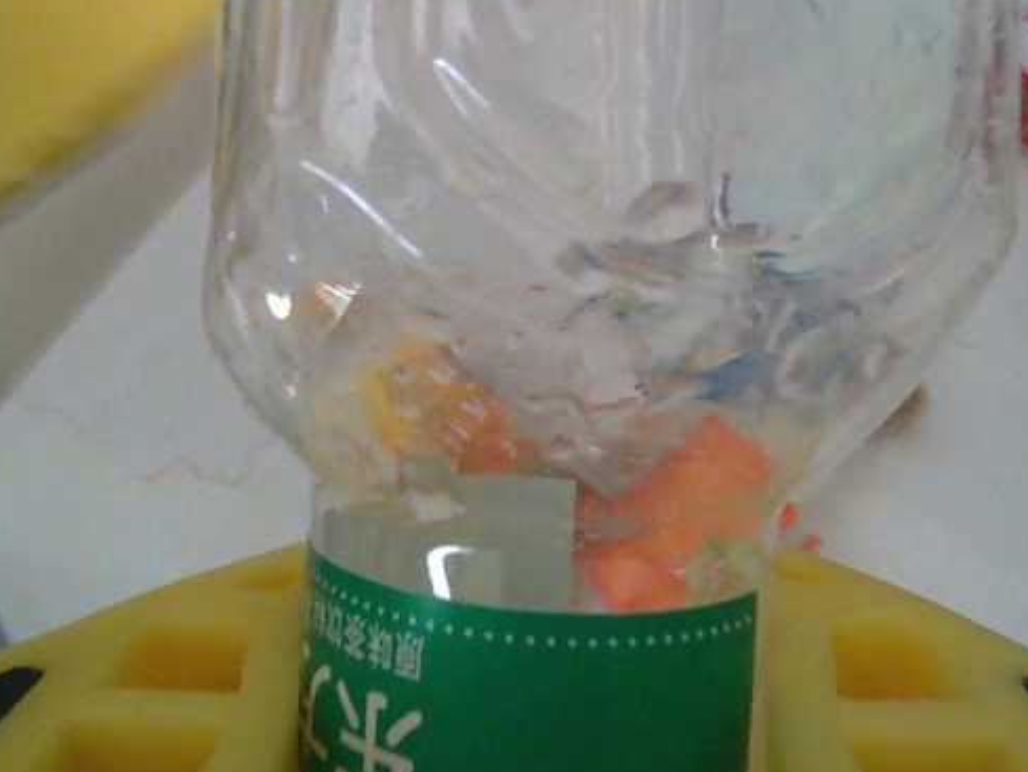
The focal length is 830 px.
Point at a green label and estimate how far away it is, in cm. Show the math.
Position in the image: (425, 691)
Edges: (304, 668), (751, 695)
Size in the image = sqrt((751 - 304)^2 + (695 - 668)^2) = 448 px
Physical size ≈ 3.4 cm
Distance = focal length * physical size / size in the image = 830 * 3.4 / 448 = 6.3 cm
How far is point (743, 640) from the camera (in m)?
0.065
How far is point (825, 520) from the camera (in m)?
0.344
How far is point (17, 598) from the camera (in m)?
0.479
